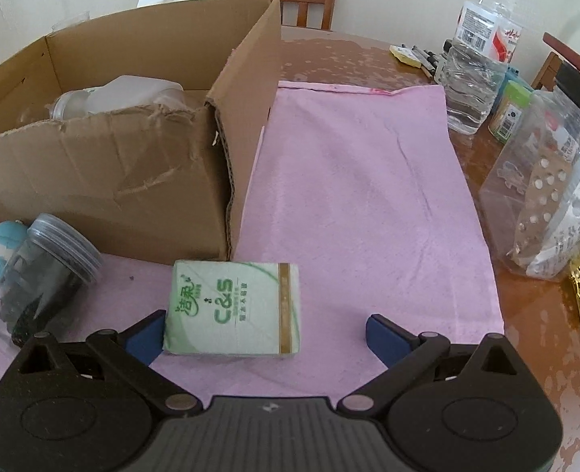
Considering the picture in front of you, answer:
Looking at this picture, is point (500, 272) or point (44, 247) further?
point (500, 272)

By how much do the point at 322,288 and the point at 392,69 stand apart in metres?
0.379

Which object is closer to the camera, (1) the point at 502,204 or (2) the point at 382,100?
(1) the point at 502,204

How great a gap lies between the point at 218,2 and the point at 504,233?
30.9 centimetres

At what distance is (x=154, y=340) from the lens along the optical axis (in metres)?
0.105

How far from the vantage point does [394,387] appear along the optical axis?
0.202ft

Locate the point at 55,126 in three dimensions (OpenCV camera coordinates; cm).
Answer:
(-8.4, -4.1, 7.8)

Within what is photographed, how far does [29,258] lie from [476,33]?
0.384m

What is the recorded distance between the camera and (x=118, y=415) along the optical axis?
0.144 feet

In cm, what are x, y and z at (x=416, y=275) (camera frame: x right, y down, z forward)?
(7.8, 2.4, 17.1)

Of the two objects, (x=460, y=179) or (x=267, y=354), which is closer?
(x=267, y=354)

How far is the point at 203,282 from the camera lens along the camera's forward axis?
12.6 cm

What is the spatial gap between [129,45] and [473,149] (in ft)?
1.251

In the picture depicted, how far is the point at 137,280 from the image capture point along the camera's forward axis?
0.156m

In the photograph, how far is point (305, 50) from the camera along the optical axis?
0.392 m

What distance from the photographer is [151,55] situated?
9.75 inches

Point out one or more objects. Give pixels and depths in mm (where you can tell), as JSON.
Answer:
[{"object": "clear plastic tub", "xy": [554, 194]}, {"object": "dark-filled jar", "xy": [42, 275], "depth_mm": 112}, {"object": "green tissue pack", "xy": [234, 310], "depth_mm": 121}]

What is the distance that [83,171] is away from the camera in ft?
0.319
